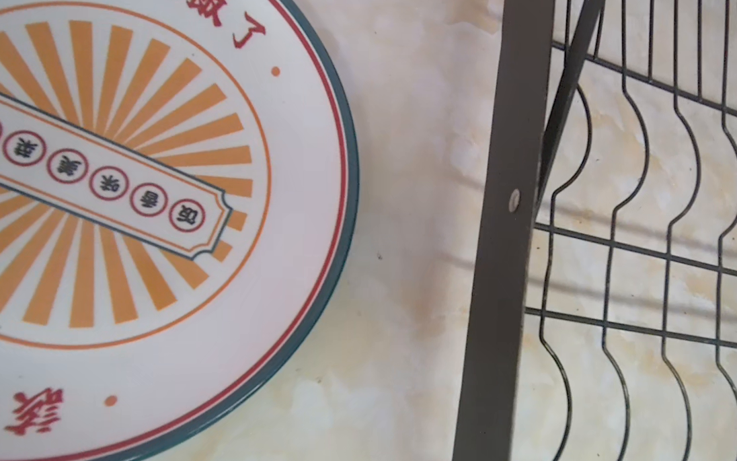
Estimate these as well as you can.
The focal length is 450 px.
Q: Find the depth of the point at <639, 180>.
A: 23.0 centimetres
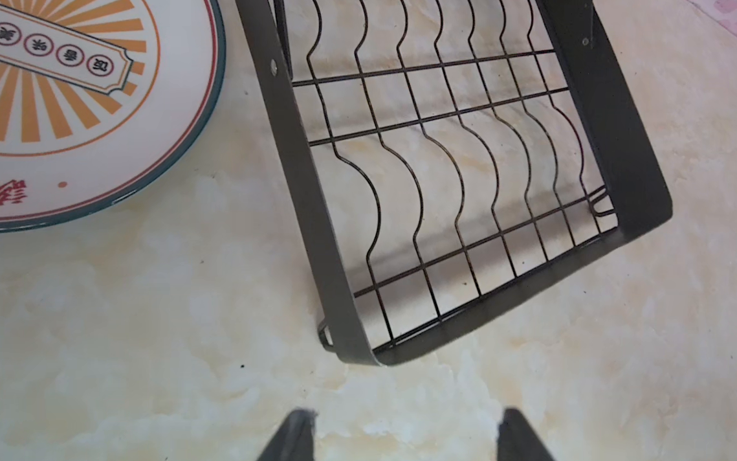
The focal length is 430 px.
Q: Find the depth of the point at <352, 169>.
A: 29.5 centimetres
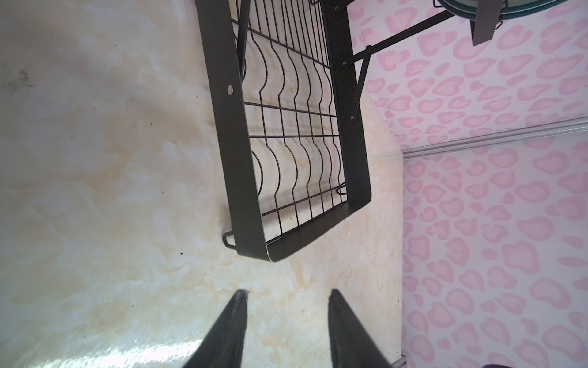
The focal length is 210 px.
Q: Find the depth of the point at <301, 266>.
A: 33.3 centimetres
